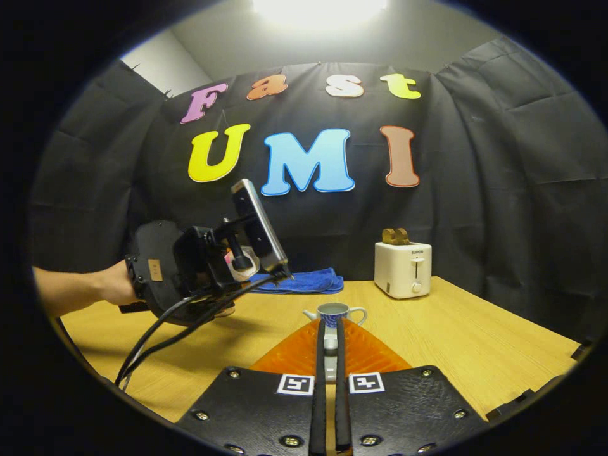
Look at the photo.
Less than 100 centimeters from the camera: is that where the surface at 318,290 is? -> Yep.
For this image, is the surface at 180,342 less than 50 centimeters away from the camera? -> Yep.
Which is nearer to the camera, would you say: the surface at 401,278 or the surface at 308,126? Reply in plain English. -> Between the surface at 401,278 and the surface at 308,126, the one more in the foreground is the surface at 401,278.
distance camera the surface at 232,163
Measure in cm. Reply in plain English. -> From the lens, the surface at 232,163 is about 75.6 centimeters away.
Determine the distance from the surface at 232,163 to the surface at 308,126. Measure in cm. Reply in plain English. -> Going straight from the surface at 232,163 to the surface at 308,126 covers 35.7 centimeters.
